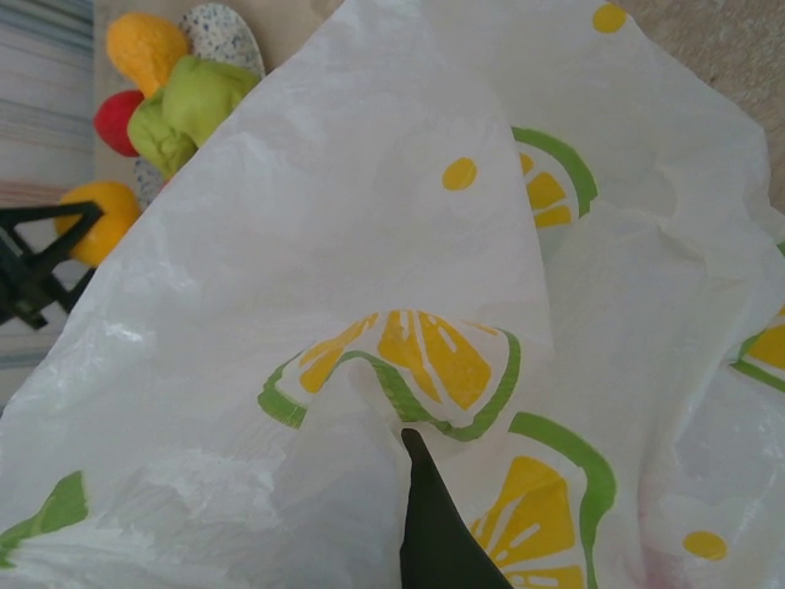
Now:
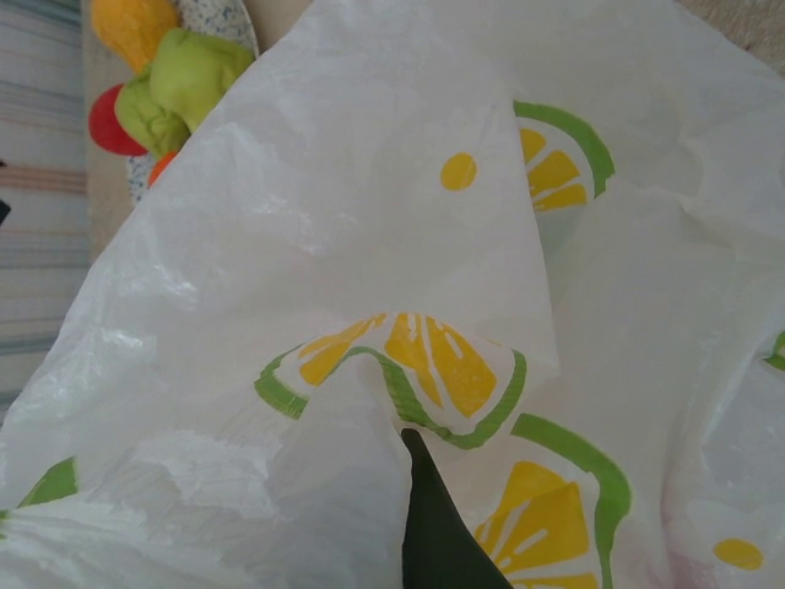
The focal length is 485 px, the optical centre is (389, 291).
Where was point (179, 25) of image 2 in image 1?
[190, 52]
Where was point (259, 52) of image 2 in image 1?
[266, 74]
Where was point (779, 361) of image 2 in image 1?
[744, 366]
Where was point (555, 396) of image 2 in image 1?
[541, 399]
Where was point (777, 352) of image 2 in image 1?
[741, 358]
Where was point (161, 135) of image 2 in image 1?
[170, 155]
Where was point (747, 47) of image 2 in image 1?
[712, 79]
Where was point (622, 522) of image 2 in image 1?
[603, 515]
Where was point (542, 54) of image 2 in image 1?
[529, 83]
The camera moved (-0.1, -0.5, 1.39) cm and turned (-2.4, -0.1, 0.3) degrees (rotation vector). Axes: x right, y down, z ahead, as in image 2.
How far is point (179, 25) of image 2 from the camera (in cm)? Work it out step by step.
In image 1: (190, 52)
Lens distortion: small
Without the rotation = (190, 52) rotated by (2.4, 0.1, -0.3) degrees = (185, 27)
Parallax in x = 185 - 179 = 6 px, too small to triangulate
Depth by eye: about 43.5 cm
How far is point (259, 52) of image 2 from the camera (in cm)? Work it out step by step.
In image 1: (266, 74)
Lens distortion: small
Without the rotation = (266, 74) rotated by (2.4, 0.1, -0.3) degrees = (263, 50)
Parallax in x = 263 - 259 = 4 px, too small to triangulate
Depth by eye: about 36.1 cm
